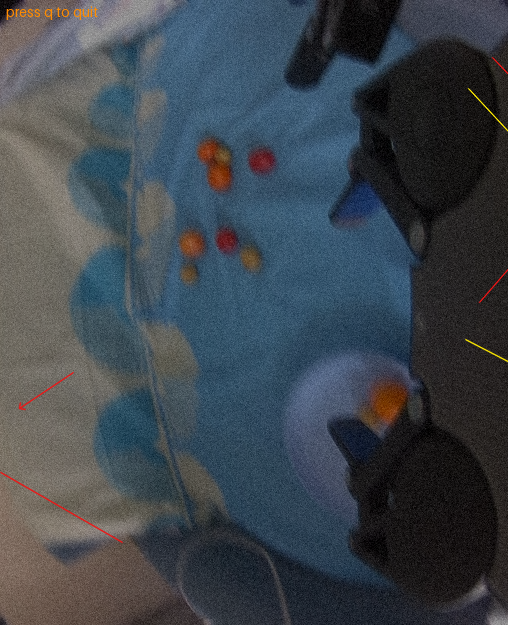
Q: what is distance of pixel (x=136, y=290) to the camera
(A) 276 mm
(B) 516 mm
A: B
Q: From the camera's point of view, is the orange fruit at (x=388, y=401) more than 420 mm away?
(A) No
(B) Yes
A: A
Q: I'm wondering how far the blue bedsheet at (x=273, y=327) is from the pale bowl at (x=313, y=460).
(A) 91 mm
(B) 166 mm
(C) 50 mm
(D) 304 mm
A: B
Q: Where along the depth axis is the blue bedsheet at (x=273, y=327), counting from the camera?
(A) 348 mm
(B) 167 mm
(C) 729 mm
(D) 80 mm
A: A
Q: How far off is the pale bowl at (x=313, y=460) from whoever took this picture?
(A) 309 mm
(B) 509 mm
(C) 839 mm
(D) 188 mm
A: A
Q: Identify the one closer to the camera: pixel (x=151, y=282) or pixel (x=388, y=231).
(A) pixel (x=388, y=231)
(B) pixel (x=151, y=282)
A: A
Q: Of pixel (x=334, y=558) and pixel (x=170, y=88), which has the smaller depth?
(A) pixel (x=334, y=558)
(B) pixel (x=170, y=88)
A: A
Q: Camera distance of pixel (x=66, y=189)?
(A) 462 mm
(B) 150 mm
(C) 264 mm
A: A
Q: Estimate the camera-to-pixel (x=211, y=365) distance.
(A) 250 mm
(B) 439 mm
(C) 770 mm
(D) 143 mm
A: B
